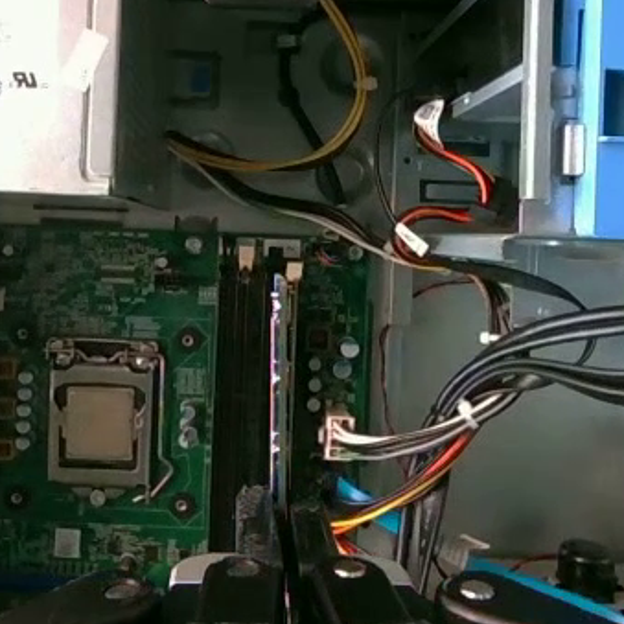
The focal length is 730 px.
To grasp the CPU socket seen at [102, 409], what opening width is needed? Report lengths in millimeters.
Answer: It's about 46 millimeters across.
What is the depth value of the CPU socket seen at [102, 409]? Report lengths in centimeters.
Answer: 32.3 centimeters from the camera.
